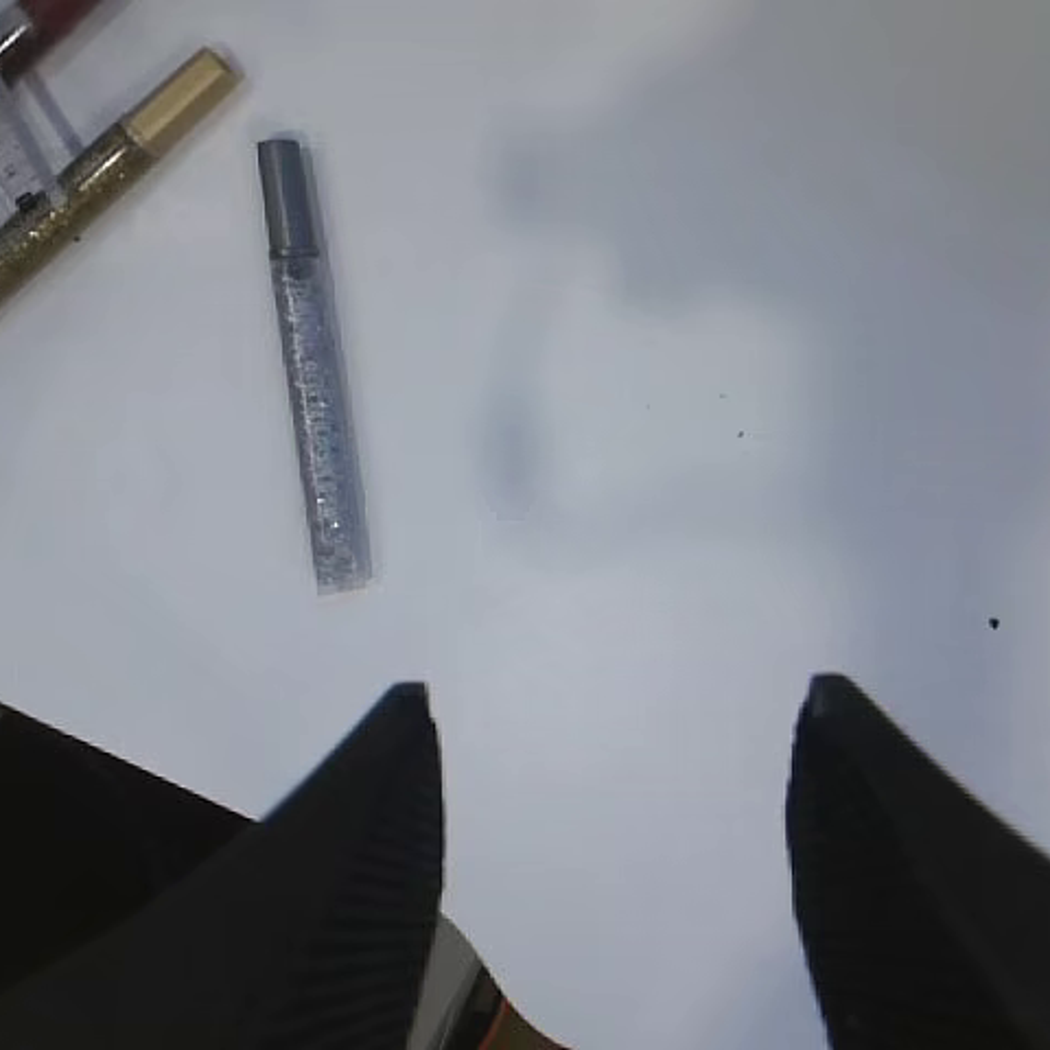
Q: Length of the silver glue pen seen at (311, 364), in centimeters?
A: 13.0
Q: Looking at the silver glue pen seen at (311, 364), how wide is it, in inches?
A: 0.6
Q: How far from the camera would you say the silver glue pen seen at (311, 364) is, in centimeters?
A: 30.8
